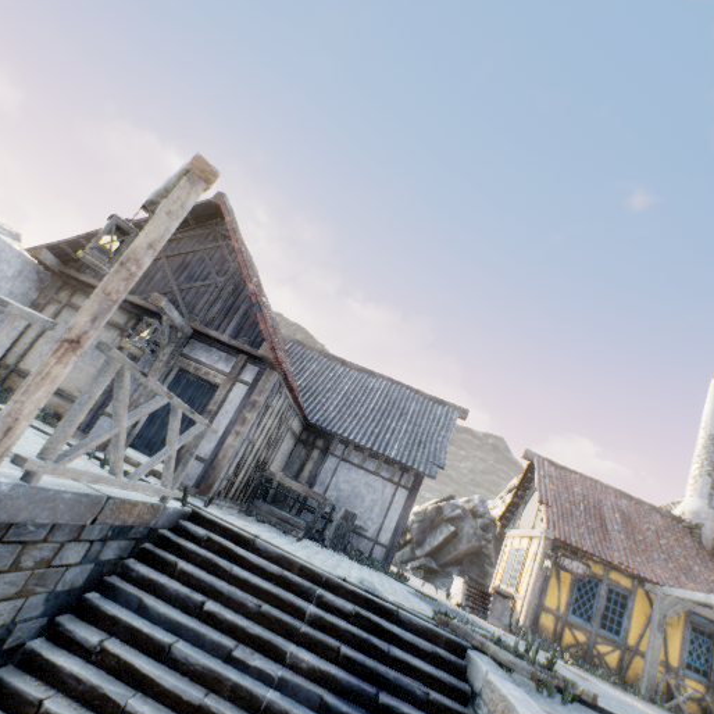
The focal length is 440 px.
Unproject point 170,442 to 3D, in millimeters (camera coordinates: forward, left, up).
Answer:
(5386, 2222, -1020)

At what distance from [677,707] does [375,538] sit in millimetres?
9282

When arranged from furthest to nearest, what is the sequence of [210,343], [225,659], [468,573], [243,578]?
[468,573] → [210,343] → [243,578] → [225,659]

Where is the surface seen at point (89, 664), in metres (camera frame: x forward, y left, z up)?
(4.52, 2.64, -3.04)

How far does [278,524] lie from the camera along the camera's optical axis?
9.84 metres

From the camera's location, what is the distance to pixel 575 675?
934 centimetres

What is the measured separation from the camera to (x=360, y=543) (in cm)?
1336

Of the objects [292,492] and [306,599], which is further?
[292,492]

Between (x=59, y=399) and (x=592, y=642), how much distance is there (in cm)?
1515

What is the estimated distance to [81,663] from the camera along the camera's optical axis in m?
4.48

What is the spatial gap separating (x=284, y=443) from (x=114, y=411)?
895cm

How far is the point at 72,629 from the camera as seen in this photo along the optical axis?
4660 mm

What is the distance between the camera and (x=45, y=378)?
3.30 meters

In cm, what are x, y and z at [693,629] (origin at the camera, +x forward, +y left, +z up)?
(1267, -974, -790)

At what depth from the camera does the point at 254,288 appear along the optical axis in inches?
373

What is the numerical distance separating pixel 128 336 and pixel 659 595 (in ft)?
52.3

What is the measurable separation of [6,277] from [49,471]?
865 cm

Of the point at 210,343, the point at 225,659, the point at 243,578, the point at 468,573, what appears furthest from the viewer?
the point at 468,573

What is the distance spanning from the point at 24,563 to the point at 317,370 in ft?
40.9

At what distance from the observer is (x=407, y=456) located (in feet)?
44.4

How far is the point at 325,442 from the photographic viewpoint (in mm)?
14474

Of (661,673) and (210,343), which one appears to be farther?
(661,673)

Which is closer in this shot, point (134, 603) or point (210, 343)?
point (134, 603)
